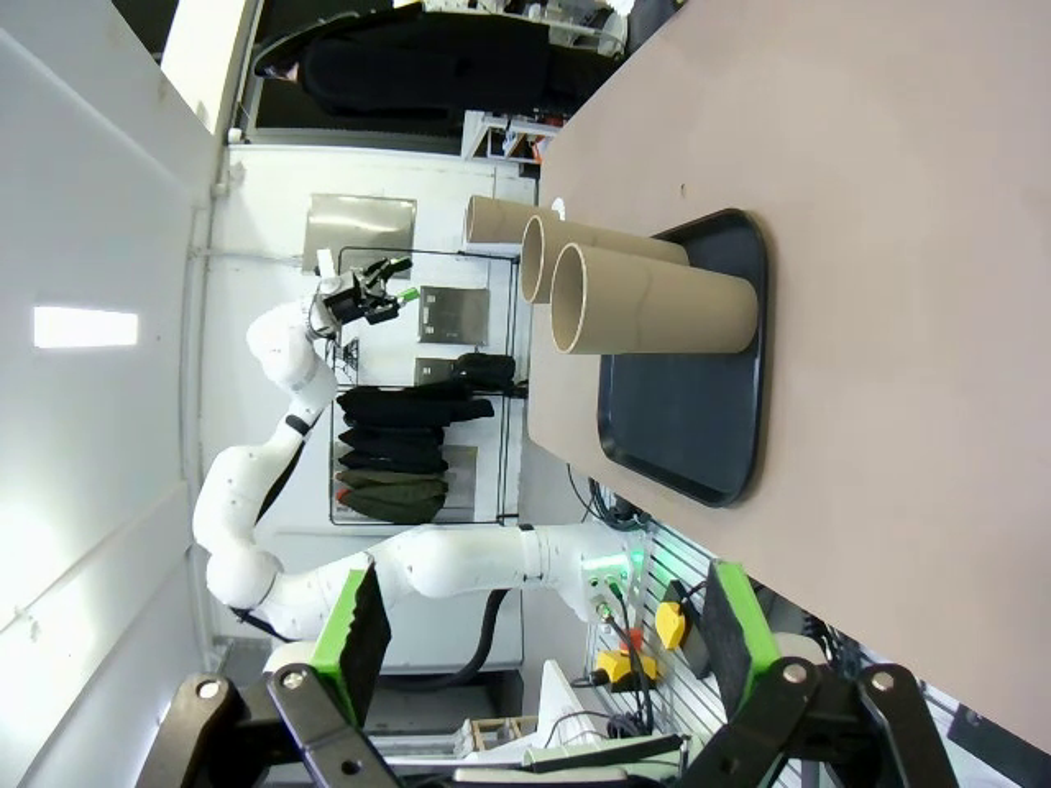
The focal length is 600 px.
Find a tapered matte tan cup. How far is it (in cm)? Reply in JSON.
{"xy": [618, 302], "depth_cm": 41.9}
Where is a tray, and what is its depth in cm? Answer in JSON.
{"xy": [677, 411], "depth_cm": 60.2}
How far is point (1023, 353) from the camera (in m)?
0.23
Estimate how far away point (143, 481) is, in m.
2.98
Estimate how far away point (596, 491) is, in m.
1.06
